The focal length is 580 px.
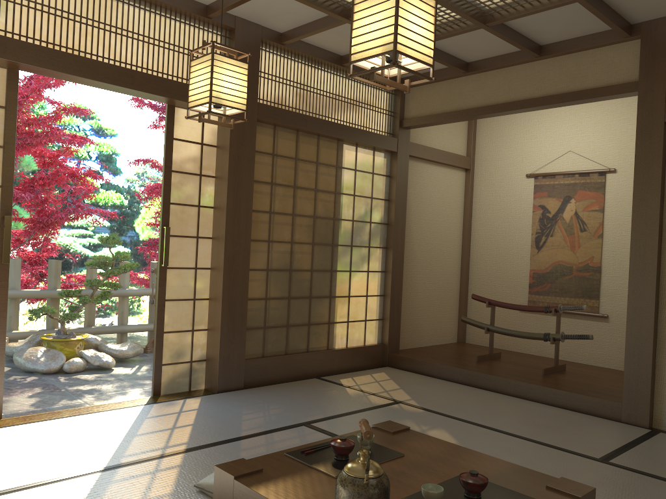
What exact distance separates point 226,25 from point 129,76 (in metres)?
0.96

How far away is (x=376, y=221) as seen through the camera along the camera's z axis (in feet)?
19.5

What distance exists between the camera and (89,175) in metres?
7.40

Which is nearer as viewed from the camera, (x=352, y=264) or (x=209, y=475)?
(x=209, y=475)

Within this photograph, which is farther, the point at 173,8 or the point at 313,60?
the point at 313,60

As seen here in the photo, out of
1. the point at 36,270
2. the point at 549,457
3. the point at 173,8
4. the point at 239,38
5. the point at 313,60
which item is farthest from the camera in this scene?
the point at 36,270

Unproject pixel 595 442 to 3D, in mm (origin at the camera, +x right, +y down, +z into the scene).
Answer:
(1716, 1265, 3771)

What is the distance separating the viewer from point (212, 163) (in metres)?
4.70

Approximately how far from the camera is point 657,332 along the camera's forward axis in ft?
13.8

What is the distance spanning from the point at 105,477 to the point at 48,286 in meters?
4.10

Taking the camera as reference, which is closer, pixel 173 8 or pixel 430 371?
pixel 173 8

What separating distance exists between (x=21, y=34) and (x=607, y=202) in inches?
208

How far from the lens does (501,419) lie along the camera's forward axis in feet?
13.8

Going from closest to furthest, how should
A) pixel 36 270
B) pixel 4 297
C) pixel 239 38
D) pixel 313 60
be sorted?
pixel 4 297
pixel 239 38
pixel 313 60
pixel 36 270

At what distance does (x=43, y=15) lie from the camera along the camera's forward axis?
12.1 ft

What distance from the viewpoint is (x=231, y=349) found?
4.64 m

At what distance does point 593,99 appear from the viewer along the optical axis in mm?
4614

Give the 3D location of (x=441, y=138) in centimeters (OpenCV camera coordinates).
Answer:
(125, -128, 662)

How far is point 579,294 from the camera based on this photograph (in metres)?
5.98

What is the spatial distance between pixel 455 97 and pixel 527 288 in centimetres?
230

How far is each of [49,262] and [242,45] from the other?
11.3 feet

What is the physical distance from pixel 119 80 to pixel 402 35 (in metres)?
2.64

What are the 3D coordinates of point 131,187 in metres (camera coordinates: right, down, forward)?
(-3.65, -1.12, 10.42)
